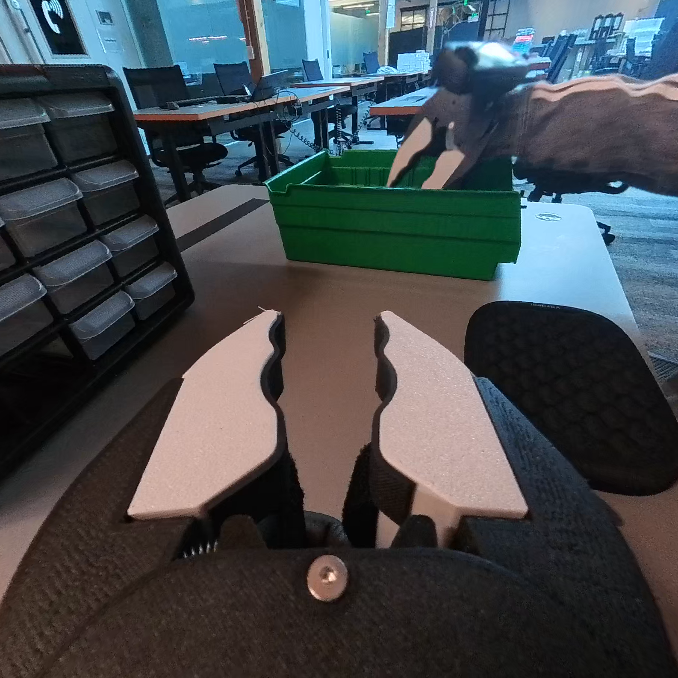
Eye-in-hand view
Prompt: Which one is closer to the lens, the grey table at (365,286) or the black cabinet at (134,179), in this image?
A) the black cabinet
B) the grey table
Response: A) the black cabinet

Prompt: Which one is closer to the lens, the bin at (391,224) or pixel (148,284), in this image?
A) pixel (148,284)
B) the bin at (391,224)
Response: A) pixel (148,284)

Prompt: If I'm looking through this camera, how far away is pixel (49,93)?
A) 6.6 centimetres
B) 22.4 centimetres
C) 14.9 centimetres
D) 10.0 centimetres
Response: B) 22.4 centimetres

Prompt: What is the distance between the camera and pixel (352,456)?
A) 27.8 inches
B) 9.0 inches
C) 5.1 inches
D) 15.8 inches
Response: B) 9.0 inches

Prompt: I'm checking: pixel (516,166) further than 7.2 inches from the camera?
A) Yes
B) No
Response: A) Yes

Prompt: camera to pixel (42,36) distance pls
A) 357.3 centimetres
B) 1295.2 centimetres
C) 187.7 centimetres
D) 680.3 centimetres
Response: A) 357.3 centimetres

